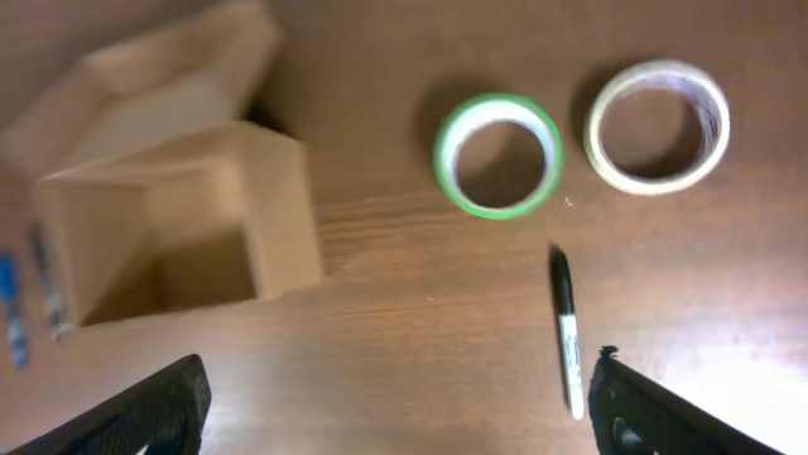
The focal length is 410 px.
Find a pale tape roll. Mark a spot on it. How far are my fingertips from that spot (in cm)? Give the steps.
Where the fingertips would meet: pixel (399, 376), depth ≈ 9.5 cm
Pale tape roll: pixel (660, 75), depth ≈ 31.0 cm
Forward = object depth - fingertip depth = 31.0 - 9.5 = 21.5 cm
Right of the fingertips ≈ 19.9 cm
Down from the fingertips ≈ -15.0 cm
Straight-line distance = √(forward² + right² + down²) = √(21.5² + 19.9² + (-15.0)²) = 32.9 cm
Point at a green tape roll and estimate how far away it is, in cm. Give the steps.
Position in the image: (493, 108)
Edges: (434, 156), (562, 156)
Apparent size = 562 - 434 = 128 px
True size ≈ 9.7 cm
Depth = focal length × true size / apparent size = 410 × 9.7 / 128 = 31.1 cm
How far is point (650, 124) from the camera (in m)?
0.325
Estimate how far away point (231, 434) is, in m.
0.426
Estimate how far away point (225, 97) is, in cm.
34.6
